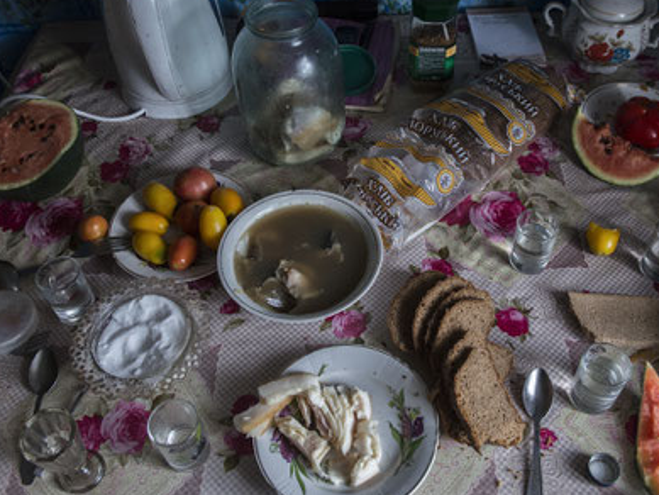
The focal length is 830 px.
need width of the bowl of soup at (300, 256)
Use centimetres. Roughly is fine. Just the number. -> 19
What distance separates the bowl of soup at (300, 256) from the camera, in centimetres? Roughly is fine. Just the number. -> 94
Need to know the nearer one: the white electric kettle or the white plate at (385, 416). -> white plate
